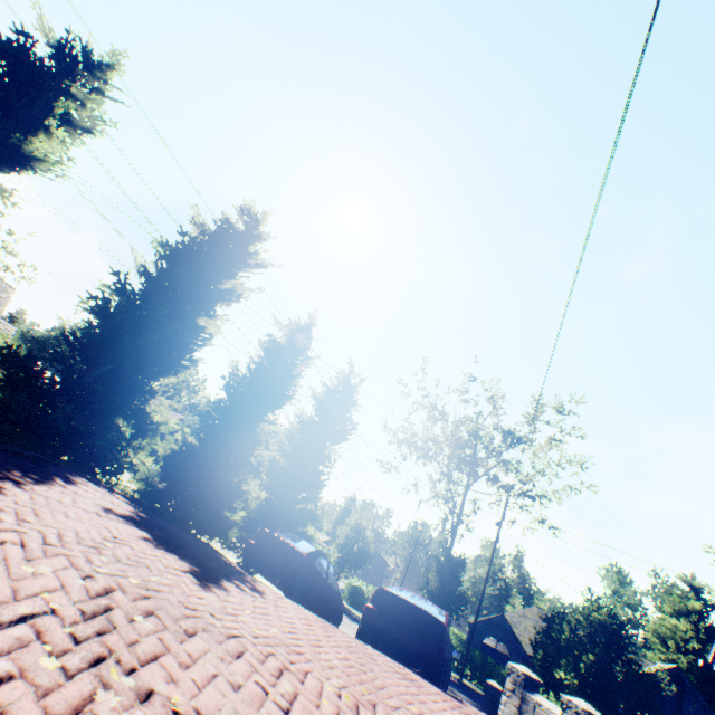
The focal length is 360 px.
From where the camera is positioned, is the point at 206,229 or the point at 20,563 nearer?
the point at 20,563

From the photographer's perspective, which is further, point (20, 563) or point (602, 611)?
point (602, 611)

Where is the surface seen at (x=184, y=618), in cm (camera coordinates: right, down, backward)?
(-152, 230, -316)

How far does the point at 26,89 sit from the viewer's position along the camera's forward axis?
7.66 metres

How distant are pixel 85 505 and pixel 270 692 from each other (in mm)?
4142

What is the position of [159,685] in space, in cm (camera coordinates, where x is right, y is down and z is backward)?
(-119, 198, -215)

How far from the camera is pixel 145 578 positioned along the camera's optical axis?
11.8 feet

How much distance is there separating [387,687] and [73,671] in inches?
160

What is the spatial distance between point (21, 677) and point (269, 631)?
3002mm

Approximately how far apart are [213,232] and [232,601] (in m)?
11.2

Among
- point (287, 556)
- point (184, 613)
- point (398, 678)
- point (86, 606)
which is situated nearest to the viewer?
point (86, 606)

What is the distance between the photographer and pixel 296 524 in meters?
17.8

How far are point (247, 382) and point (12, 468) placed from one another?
33.1ft

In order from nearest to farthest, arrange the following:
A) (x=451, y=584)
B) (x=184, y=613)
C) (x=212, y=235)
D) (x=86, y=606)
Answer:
(x=86, y=606)
(x=184, y=613)
(x=212, y=235)
(x=451, y=584)

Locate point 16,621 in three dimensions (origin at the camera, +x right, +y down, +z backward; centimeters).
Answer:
(-190, 147, -199)

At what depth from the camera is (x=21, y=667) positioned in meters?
1.73

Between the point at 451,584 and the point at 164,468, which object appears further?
the point at 451,584

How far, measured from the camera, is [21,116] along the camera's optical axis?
26.0 feet

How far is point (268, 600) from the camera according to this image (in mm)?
5734

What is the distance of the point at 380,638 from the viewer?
7719 millimetres

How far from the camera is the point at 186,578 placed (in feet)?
14.4

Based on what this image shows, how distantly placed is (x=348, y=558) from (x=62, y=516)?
2929cm

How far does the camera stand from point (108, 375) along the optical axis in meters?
10.3
